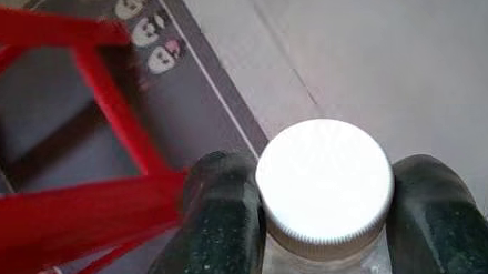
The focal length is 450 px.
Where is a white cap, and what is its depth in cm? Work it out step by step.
Location: (323, 174)
Endpoints: (309, 121), (345, 256)
Size in pixels = √((345 − 309)² + (256 − 121)²) = 140 px
True size ≈ 2.9 cm
Distance from the camera = focal length × true size / size in pixels = 450 × 2.9 / 140 = 9.3 cm
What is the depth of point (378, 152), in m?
0.088
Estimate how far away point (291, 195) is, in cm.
8.4
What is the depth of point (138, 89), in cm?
72.6
